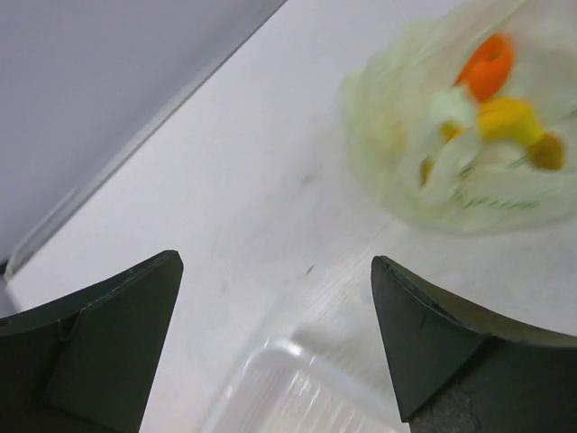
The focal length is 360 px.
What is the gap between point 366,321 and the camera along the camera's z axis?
441 mm

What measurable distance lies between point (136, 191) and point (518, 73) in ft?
1.843

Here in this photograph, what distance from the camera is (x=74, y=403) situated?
78mm

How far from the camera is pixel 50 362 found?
0.070m

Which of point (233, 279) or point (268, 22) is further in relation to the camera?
point (268, 22)

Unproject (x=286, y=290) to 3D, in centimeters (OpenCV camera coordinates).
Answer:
(-0.1, 9.3, 47.5)

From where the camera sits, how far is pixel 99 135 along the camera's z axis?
0.577 m

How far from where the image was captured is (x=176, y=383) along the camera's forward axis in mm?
487

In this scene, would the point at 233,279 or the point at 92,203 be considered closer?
the point at 233,279

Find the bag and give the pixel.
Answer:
(452, 136)

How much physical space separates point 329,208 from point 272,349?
0.200 m

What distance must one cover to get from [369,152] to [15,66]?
0.454 m

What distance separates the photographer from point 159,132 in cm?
58.3

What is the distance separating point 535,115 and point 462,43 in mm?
140

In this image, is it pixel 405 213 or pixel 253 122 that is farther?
pixel 253 122

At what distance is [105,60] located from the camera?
491 millimetres

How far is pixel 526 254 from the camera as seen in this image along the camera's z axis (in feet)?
1.349

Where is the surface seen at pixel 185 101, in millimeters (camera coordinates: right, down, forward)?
(-168, -197, 584)
